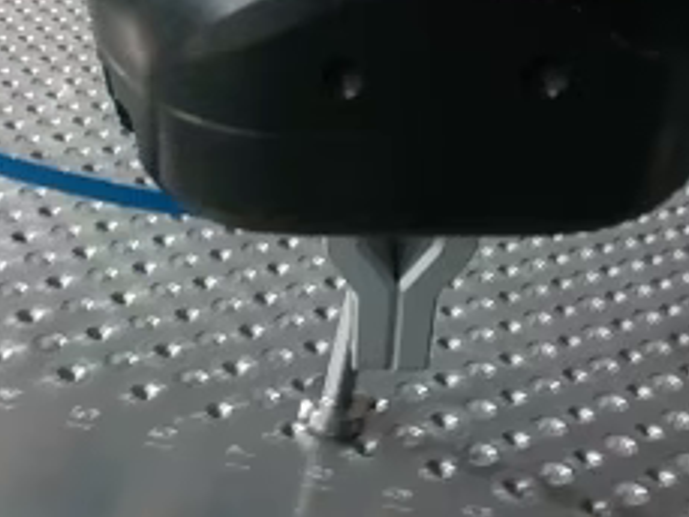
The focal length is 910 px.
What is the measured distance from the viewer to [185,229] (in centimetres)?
31.8

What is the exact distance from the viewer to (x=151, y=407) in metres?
0.232

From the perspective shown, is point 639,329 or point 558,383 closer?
point 558,383

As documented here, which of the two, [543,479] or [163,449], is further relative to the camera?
[543,479]

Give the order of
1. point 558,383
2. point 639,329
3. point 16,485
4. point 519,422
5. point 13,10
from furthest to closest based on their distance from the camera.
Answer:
point 13,10, point 639,329, point 558,383, point 519,422, point 16,485

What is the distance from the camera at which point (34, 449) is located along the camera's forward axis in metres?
0.211

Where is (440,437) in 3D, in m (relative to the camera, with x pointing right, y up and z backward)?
(0.026, -0.048, -0.246)

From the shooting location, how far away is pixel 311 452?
23.1cm

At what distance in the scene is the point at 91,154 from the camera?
0.354 m

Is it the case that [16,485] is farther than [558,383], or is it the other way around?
[558,383]

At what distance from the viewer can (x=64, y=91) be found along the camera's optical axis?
405mm

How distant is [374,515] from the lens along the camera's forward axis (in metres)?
0.215

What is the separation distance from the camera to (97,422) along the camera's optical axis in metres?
0.224

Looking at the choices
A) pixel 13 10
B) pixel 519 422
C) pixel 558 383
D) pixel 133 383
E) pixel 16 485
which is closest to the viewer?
pixel 16 485

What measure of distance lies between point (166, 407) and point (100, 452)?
0.078 ft

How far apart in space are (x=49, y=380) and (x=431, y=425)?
10.2 cm

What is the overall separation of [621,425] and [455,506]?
0.071 meters

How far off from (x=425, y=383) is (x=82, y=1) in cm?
36.1

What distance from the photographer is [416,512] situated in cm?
22.0

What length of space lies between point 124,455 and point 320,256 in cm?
12.4

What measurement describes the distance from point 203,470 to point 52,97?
0.234 meters

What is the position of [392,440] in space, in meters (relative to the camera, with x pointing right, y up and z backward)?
(0.013, -0.048, -0.241)

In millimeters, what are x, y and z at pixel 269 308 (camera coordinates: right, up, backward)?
(-24, -16, -285)
